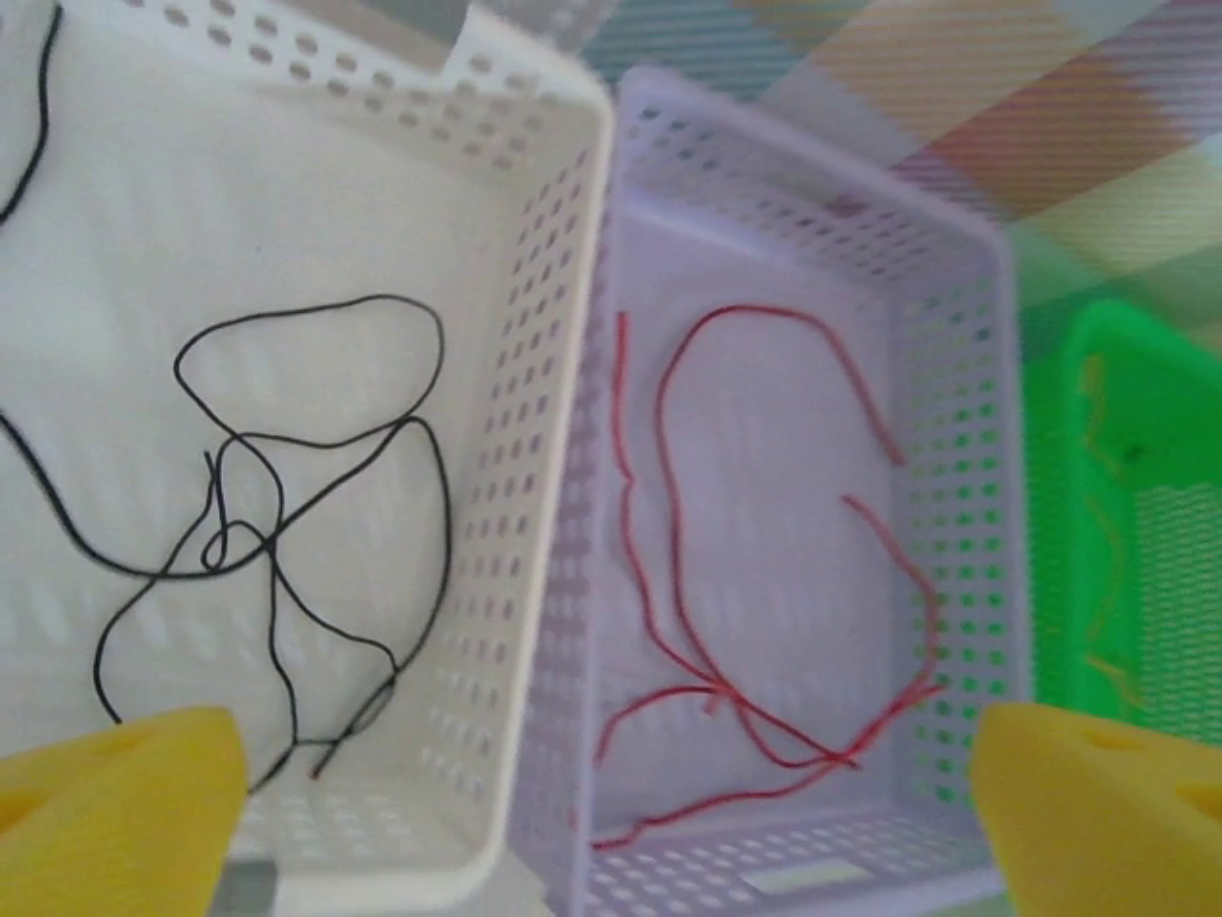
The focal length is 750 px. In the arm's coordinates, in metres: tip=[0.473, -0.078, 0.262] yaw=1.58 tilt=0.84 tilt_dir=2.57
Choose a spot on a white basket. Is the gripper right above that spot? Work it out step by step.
White basket: pixel (252, 157)
Spot straight below the gripper: (289, 668)
Error right in the picture ≈ -0.032 m
Error up in the picture ≈ 0.199 m
Picture right, in the arm's axes = (cos(yaw), sin(yaw)) = (cos(1.58), sin(1.58)) = (-0.009, 1.000)
Picture up, in the arm's axes = (-sin(yaw), cos(yaw)) = (-1.000, -0.009)
Move = error right · picture right + error up · picture up = -0.032 · (-0.009, 1.000) + 0.199 · (-1.000, -0.009) = (-0.199, -0.034) m
Target = tip + move = (0.473, -0.078) + (-0.199, -0.034) = (0.274, -0.112) m
Length of the move = √((-0.199)² + (-0.034)²) = 0.202 m
Lined up (within 0.02 m)? 0.202 ≥ 0.02, so no
